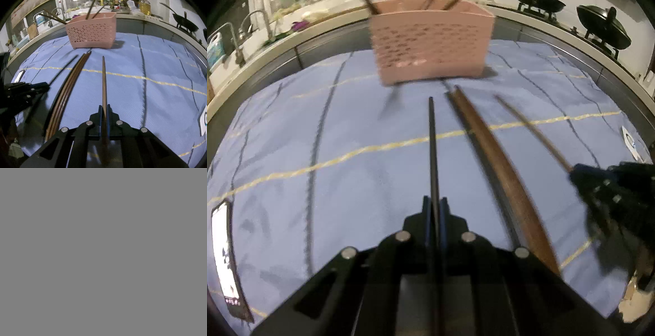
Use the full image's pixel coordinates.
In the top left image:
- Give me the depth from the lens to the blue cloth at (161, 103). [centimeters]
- It's 11.6 centimeters away.
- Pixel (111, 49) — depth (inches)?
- Close to 8.9 inches.
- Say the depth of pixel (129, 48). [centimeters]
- It's 22.6 centimeters away.
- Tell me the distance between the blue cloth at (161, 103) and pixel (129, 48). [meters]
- The distance is about 0.194 meters.
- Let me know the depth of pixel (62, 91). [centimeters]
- 15.3 centimeters, roughly.
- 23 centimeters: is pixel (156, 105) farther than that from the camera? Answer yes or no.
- No
